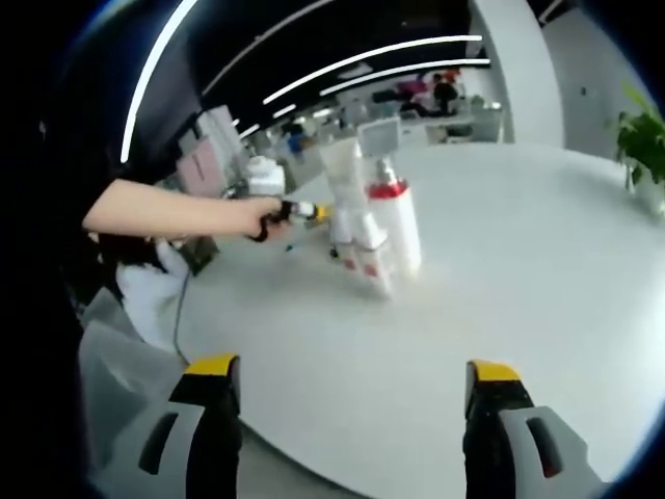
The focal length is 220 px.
(1) Quick one: depth of the red collar @ 386,189?
Solution: 8.7 inches from the camera.
(2) Tell me how far into the scene the counter @ 520,270 sits, measured from the camera.
Solution: Its depth is about 8.8 inches.
(3) distance the red collar @ 386,189 and the counter @ 520,270
Solution: The distance is about 8.1 inches.
(4) Distance of pixel 221,344 from the lens?
Solution: 11.4 inches, roughly.
(5) What's the distance between pixel 464,102 and pixel 341,307?
Solution: Approximately 157.3 inches.
(6) I'm wondering how far pixel 445,332 is from pixel 221,344.
Solution: Roughly 12.5 inches in a straight line.
(7) Let me know the depth of pixel 429,285.
Solution: That's 10.4 inches.
